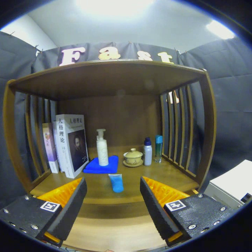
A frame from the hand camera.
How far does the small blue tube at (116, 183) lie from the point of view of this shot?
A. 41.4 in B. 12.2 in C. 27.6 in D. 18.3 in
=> B
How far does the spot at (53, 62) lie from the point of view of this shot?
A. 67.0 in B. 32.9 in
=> B
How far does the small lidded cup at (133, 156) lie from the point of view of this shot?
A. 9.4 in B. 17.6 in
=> B
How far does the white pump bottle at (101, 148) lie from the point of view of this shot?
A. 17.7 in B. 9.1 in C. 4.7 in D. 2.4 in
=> A
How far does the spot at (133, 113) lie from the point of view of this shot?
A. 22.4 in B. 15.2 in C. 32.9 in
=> A
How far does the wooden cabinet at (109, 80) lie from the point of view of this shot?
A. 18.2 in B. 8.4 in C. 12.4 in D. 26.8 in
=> C
